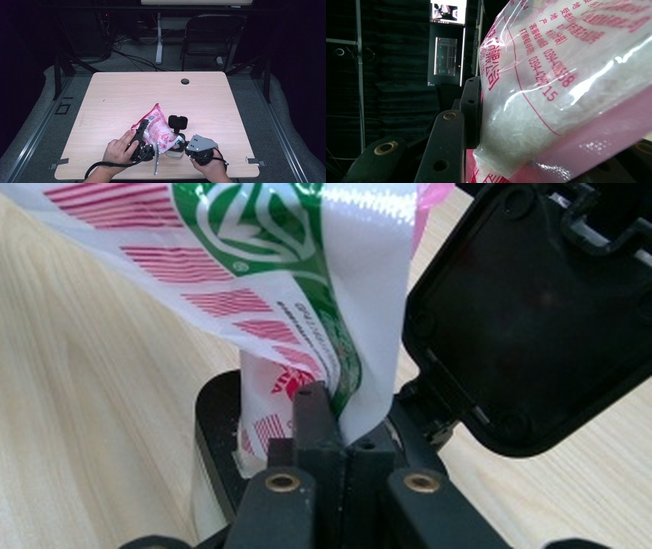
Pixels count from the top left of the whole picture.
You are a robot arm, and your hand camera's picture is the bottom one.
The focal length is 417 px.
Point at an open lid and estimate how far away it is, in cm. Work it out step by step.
Pixel: (545, 316)
Opposite edges: (472, 204), (624, 394)
Size in pixels = √((624 - 472)² + (394 - 204)²) = 243 px
Real size ≈ 7.4 cm
Depth = focal length × real size / size in pixels = 417 × 7.4 / 243 = 12.7 cm
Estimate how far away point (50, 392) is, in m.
0.223
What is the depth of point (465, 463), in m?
0.252
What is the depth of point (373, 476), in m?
0.079
